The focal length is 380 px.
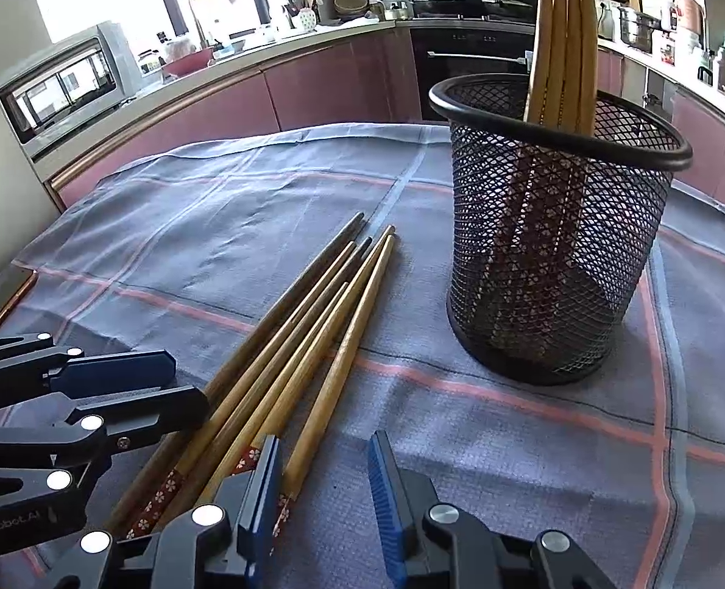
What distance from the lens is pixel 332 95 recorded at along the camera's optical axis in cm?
137.1

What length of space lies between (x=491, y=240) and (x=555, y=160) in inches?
1.51

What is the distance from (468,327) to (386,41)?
227.2cm

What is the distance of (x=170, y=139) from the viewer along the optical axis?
71.7 cm

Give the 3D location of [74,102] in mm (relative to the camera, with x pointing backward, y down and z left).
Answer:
(-600, -496, 642)

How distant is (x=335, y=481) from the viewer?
114 mm

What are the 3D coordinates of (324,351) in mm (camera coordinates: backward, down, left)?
(-154, 24, 16)

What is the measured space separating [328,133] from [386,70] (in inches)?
76.40

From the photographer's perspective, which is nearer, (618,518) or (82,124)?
(618,518)

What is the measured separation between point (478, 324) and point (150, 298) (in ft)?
0.612

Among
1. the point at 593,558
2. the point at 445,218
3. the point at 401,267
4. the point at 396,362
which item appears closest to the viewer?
the point at 593,558

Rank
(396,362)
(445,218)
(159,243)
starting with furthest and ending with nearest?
(159,243) → (445,218) → (396,362)

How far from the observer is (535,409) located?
0.123 meters

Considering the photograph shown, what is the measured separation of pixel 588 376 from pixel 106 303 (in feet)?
0.914

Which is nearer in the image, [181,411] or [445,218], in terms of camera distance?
[181,411]

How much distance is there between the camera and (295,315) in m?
0.170

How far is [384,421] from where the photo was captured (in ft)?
0.425

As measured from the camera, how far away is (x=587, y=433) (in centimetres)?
11.1

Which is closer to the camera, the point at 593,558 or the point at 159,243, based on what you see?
the point at 593,558

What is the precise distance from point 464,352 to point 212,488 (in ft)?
0.363

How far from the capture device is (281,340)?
161 millimetres

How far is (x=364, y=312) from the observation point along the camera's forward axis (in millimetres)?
166

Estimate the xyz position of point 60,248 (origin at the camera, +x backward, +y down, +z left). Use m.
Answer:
(-0.304, -0.065, 0.317)
